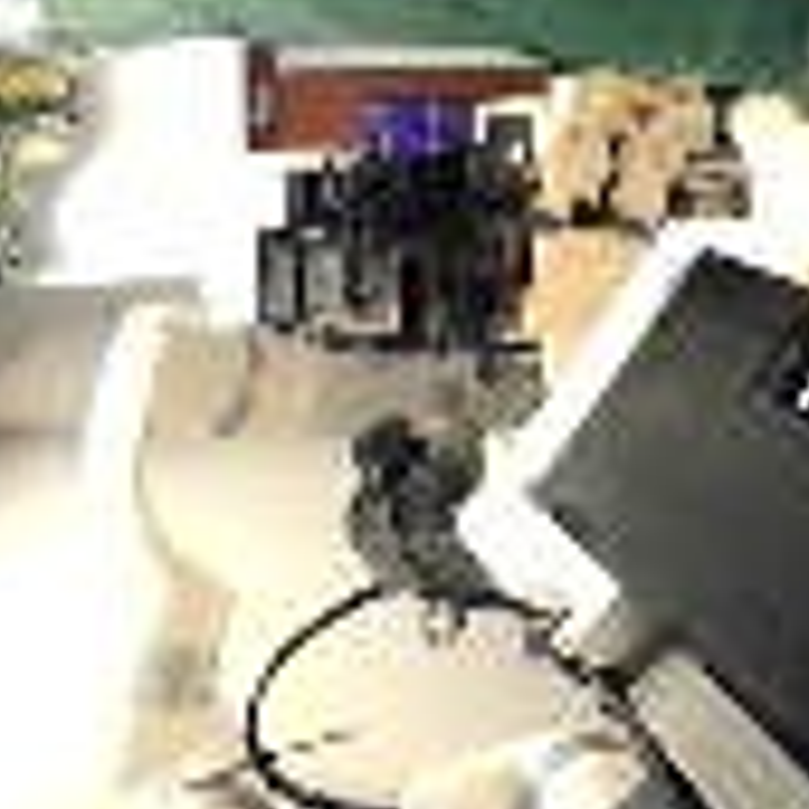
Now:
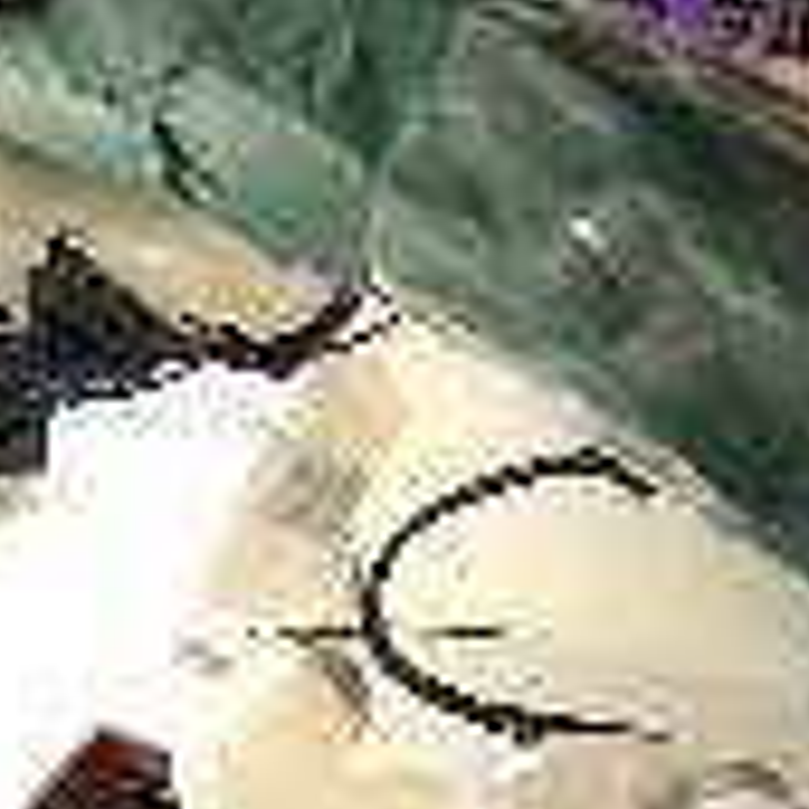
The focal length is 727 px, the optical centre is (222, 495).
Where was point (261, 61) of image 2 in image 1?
moved
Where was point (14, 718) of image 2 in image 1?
out of view
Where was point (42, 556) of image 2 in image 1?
out of view
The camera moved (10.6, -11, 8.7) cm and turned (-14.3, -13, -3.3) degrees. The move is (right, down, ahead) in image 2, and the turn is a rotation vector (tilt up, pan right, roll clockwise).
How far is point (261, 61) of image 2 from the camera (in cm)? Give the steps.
Same point in image 1: it moved, so can't triangulate
Depth by eye ≈ 10.0 cm
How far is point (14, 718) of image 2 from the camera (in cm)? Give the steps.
Same point in image 1: out of view, so can't triangulate
Depth by eye ≈ 232.2 cm
